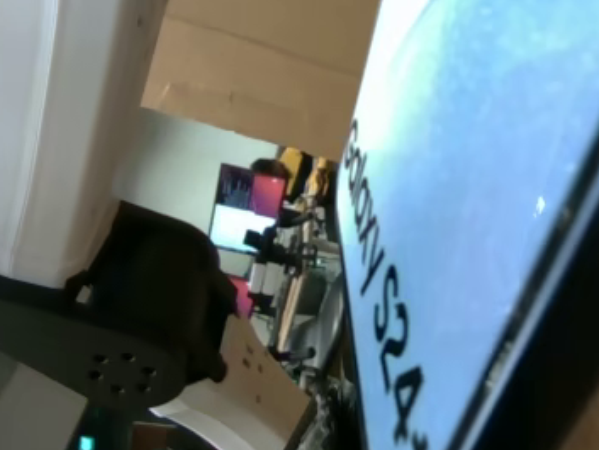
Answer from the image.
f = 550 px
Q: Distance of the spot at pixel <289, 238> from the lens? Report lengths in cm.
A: 318.8 cm.
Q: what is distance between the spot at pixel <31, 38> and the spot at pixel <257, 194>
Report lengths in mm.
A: 3112 mm.
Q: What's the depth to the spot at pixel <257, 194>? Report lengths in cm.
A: 331.5 cm.
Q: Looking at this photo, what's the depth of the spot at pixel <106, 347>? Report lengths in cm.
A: 27.9 cm.
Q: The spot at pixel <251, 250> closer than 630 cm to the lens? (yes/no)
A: Yes.
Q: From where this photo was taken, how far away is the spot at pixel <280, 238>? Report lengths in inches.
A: 125.8 in.
